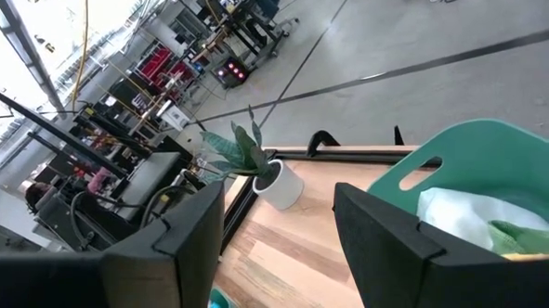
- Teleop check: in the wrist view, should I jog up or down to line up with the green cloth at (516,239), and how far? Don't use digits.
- down: one hundred twenty-two millimetres
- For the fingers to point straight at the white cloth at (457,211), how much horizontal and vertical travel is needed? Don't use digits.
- right: two hundred twenty millimetres, down: one hundred thirty-four millimetres
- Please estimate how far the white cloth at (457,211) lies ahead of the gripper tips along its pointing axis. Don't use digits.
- one hundred ninety-three millimetres
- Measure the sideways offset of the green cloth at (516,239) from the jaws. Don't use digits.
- right: two hundred thirty millimetres
